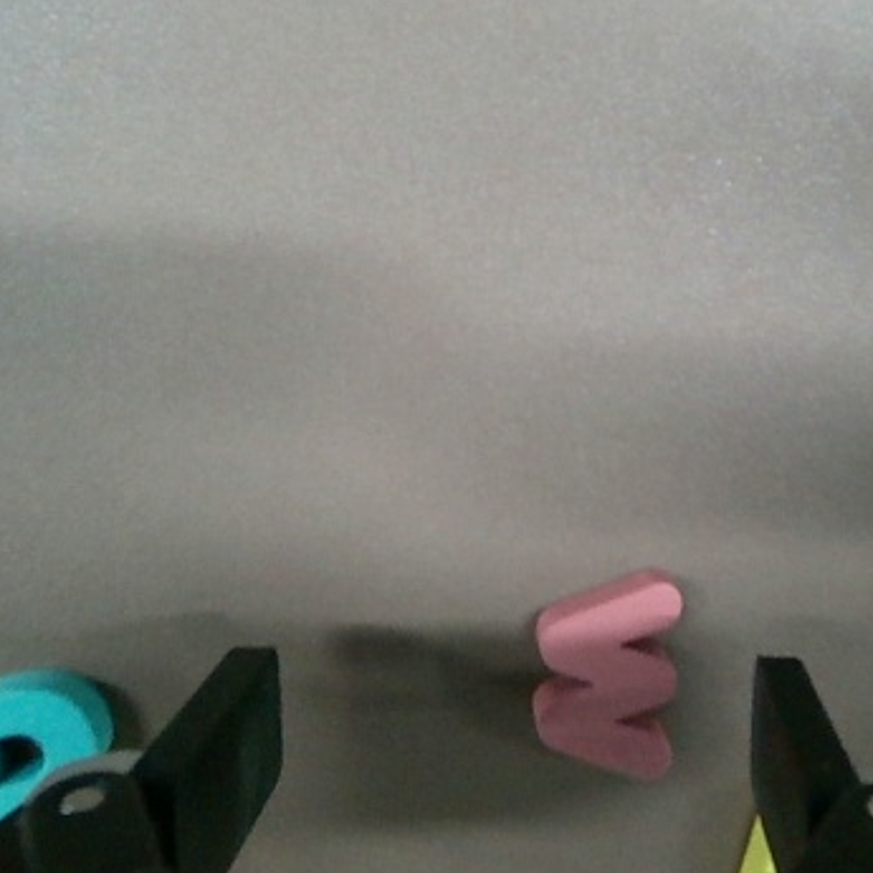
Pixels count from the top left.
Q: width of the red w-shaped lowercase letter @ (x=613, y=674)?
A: 0.9in
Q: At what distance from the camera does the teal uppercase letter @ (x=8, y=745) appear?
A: 6.2in
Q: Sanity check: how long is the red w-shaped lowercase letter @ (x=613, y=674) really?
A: 1.3in
